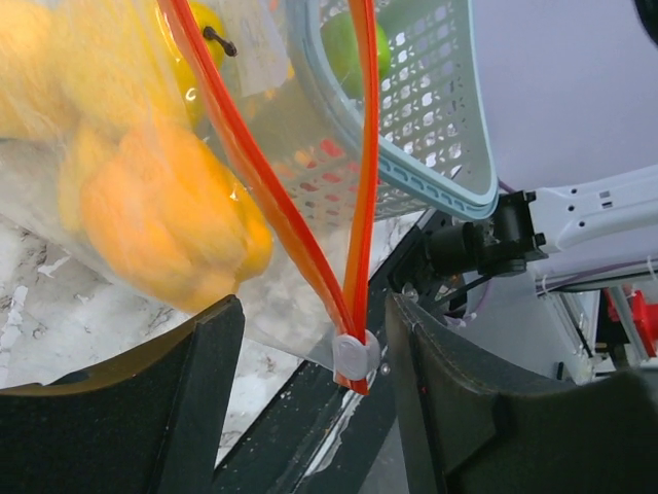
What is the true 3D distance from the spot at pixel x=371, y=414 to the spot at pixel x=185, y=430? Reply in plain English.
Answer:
It comes to 34.2 centimeters.
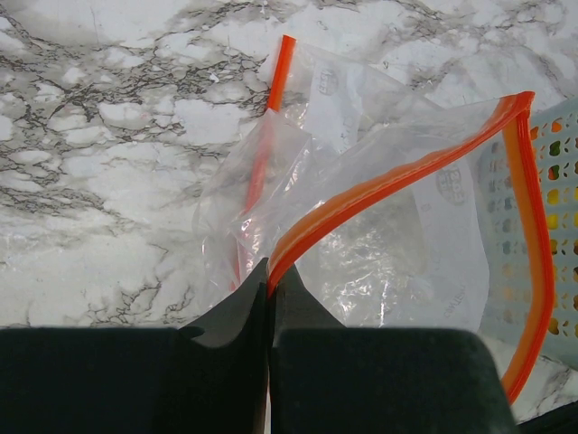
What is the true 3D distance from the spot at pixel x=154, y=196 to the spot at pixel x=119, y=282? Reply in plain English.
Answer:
It comes to 7.4 centimeters.
